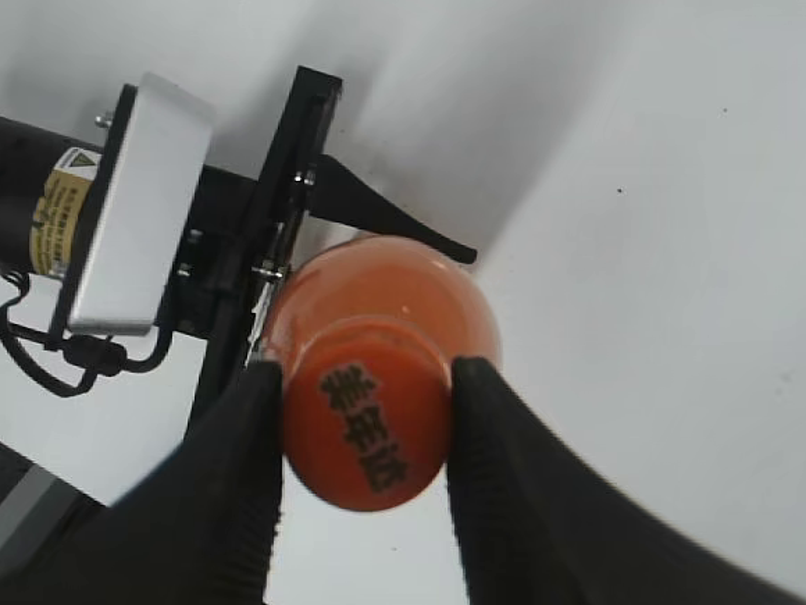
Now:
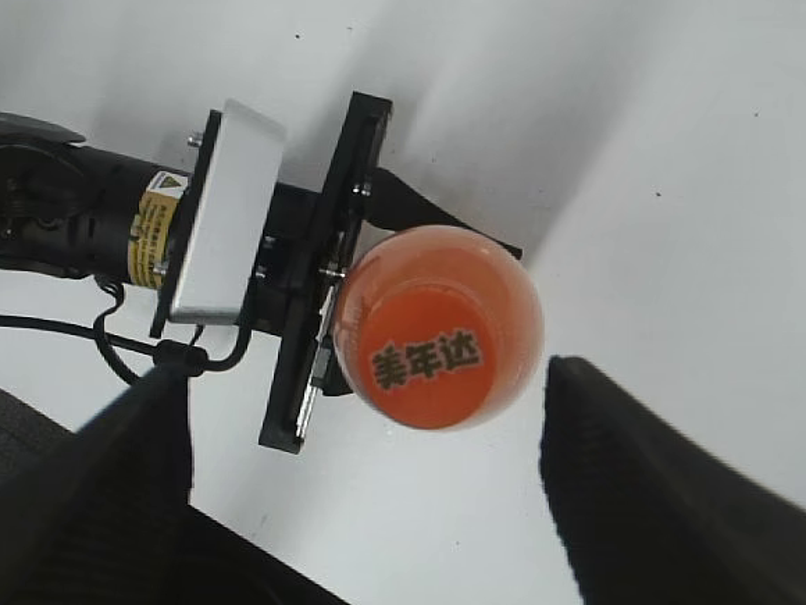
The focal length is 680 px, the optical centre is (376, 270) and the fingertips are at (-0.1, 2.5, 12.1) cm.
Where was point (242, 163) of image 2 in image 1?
[159, 152]
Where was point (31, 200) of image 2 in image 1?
out of view
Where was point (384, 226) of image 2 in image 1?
[328, 218]
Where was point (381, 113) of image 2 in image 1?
[329, 92]
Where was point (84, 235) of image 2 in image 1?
out of view
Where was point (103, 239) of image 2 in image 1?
[1, 224]
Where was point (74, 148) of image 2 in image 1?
out of view
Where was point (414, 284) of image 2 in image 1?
[356, 318]
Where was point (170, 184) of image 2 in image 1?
[82, 162]
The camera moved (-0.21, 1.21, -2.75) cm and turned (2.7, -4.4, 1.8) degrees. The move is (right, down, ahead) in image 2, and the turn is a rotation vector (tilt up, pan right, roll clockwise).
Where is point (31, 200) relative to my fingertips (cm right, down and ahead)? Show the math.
Match in image 1: out of view, so can't triangulate
Depth ≈ 27.9 cm
Right of the camera ≈ -14.0 cm
Down from the camera ≈ -2.8 cm
Offset = (right, down, depth) − fingertips = (-14.0, -2.8, 27.9) − (-0.1, 2.5, 12.1) = (-13.9, -5.3, 15.8) cm
Would closing now pinch that exact spot? no
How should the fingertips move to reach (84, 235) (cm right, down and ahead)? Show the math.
Match in image 1: out of view, so can't triangulate
Depth ≈ 28.4 cm
Right of the camera = (x − centre x) × depth / focal length = (84 − 376) × 28.4 / 680 = -12.2 cm
Down from the camera = (y − centre y) × depth / focal length = (235 − 270) × 28.4 / 680 = -1.5 cm
Offset = (right, down, depth) − fingertips = (-12.2, -1.5, 28.4) − (-0.1, 2.5, 12.1) = (-12.1, -4.0, 16.3) cm
Would closing now pinch that exact spot? no
